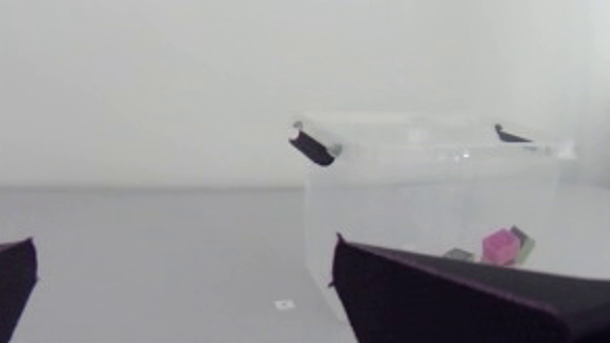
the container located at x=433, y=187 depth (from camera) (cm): 41.9
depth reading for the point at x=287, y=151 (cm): 82.9
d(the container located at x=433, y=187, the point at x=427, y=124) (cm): 19.1
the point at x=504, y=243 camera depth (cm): 47.3
